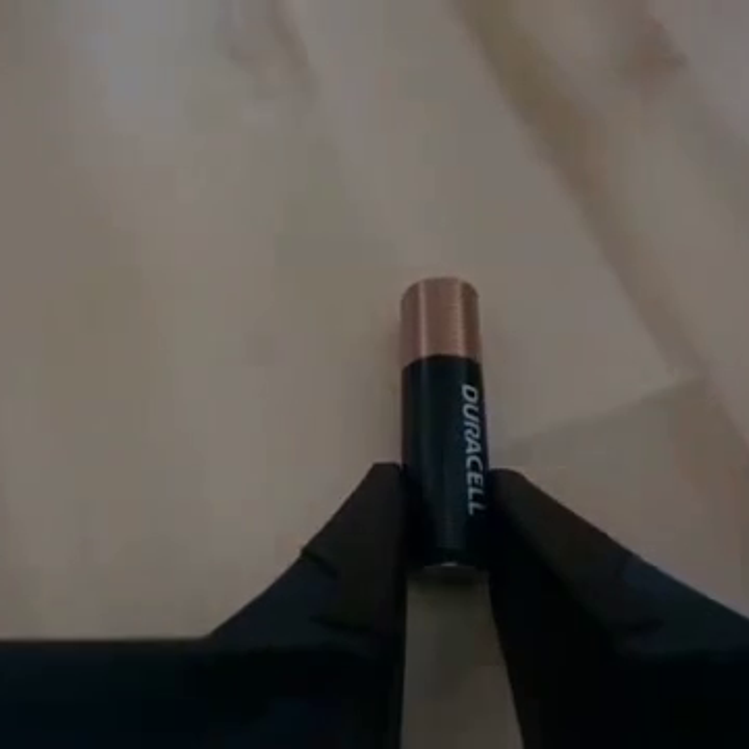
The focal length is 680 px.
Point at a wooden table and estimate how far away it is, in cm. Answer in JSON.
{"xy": [84, 313], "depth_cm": 12.0}
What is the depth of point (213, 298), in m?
0.123
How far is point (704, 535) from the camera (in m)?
0.109
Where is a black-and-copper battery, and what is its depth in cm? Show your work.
Position in the image: (442, 417)
Opposite edges: (401, 428), (485, 426)
Span in the image = √((485 − 401)² + (428 − 426)²) = 84 px
True span ≈ 1.3 cm
Depth = focal length × true span ÷ span in the image = 680 × 1.3 ÷ 84 = 10.5 cm
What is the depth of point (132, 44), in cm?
15.2
